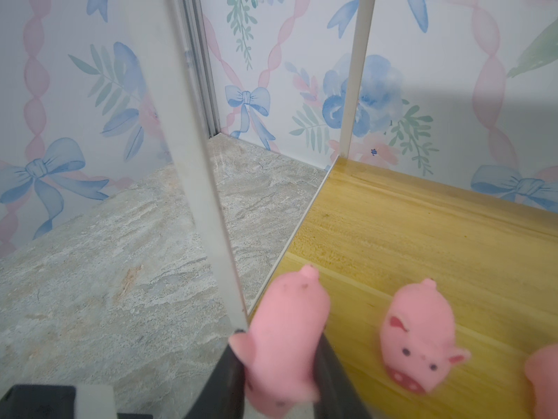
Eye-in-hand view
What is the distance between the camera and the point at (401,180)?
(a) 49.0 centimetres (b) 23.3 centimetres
b
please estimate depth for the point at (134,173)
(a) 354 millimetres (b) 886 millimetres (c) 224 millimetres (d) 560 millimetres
d
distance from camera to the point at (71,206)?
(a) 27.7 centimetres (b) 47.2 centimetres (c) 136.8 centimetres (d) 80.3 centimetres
b
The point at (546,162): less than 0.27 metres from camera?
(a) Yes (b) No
b
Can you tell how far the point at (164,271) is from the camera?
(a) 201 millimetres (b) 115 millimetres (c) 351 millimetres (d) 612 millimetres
c
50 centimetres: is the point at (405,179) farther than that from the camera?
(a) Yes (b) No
b
